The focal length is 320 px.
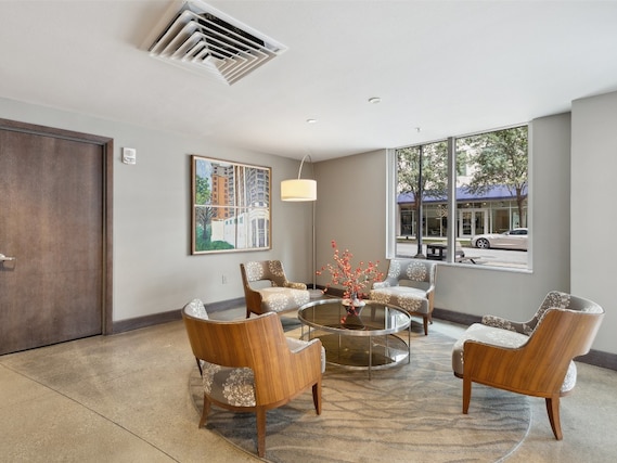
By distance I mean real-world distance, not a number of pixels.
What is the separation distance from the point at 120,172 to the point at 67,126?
71 cm

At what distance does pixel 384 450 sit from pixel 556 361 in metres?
1.20

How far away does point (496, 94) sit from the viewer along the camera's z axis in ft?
10.3

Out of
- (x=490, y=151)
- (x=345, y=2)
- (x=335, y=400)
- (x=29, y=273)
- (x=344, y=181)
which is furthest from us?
(x=344, y=181)

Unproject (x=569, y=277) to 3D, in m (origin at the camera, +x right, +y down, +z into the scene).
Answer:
(2.88, 0.50, 3.62)

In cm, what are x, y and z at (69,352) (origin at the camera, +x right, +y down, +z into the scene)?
(-250, 128, 335)

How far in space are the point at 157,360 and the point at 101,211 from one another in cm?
197

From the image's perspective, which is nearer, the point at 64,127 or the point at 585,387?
the point at 585,387

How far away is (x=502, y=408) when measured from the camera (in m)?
2.39

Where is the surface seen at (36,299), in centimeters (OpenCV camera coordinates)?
(-294, 74, 344)

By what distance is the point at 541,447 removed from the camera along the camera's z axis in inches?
78.2

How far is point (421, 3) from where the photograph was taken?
1842 mm

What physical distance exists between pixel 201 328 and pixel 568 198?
4028mm

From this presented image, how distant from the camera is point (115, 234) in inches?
155

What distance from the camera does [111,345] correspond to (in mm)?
3571

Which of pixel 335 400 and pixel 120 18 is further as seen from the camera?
pixel 335 400

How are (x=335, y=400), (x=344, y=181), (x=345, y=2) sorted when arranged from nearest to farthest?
(x=345, y=2) < (x=335, y=400) < (x=344, y=181)

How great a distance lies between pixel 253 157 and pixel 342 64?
3116 millimetres

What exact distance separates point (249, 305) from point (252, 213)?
1.70 meters

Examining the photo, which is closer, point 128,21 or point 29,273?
point 128,21

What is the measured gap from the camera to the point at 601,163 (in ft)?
10.3

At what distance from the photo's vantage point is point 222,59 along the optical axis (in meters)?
2.46

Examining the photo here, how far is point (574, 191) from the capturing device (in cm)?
329
